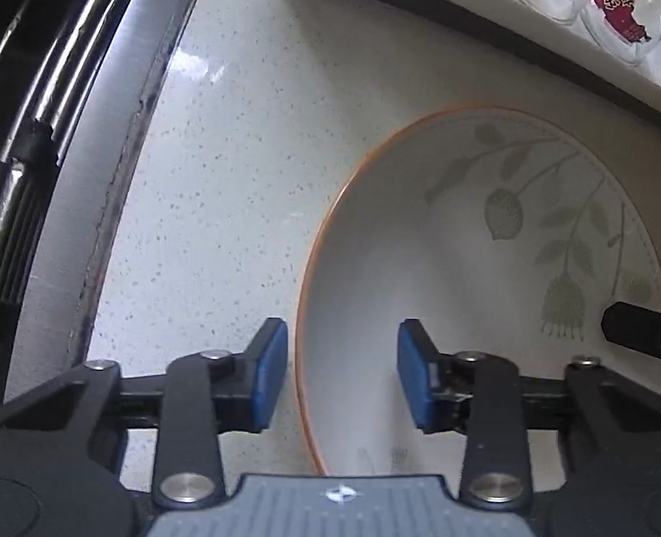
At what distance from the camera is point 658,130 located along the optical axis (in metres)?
0.30

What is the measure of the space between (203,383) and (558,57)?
0.823 ft

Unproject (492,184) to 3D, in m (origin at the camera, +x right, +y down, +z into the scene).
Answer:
(0.068, -0.035, 0.212)

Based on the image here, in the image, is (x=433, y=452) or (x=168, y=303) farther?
(x=433, y=452)

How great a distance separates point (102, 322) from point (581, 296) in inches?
7.98

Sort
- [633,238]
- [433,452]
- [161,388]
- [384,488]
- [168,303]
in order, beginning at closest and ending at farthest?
[384,488] → [161,388] → [168,303] → [433,452] → [633,238]

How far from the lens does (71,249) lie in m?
0.16

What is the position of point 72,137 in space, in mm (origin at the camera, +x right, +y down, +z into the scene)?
(-91, -44, 165)

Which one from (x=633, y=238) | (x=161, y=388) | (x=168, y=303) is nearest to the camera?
(x=161, y=388)

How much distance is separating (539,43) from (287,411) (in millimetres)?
213

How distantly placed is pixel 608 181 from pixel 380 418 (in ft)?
0.47

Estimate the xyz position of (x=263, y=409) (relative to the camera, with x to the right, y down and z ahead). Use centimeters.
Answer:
(-1.4, 2.9, 10.6)

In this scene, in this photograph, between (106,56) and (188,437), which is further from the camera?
(106,56)

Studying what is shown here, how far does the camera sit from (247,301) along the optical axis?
0.18 m

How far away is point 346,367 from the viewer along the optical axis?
17.4cm

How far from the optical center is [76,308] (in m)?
0.16

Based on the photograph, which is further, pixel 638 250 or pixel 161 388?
pixel 638 250

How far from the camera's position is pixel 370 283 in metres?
0.18

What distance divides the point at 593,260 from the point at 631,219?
0.03 metres

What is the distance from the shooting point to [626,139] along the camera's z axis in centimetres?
27.8

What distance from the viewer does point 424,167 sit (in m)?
0.19

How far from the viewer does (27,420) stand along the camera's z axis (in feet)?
0.26
